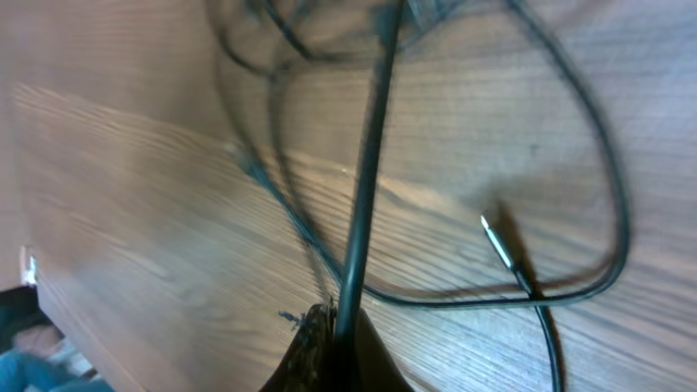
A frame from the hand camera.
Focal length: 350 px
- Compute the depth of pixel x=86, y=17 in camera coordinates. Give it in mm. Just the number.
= 399
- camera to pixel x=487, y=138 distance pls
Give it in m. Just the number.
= 0.179
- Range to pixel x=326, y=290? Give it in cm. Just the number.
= 25.7
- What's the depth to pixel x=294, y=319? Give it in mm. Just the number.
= 281
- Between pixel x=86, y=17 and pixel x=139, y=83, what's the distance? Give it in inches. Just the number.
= 5.2
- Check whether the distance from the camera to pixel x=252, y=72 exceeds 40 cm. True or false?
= False
